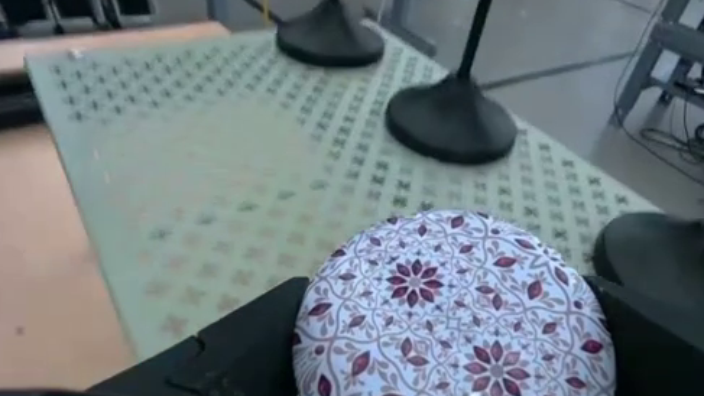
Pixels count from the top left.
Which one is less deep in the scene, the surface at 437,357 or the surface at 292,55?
surface at 437,357
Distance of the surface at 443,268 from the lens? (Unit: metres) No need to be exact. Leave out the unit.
0.09
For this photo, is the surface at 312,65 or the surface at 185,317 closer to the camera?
surface at 185,317
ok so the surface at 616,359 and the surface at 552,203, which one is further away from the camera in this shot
surface at 552,203
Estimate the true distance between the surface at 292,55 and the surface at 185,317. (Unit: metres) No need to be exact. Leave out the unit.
0.19
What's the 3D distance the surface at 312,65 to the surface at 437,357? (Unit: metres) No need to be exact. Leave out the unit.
0.23
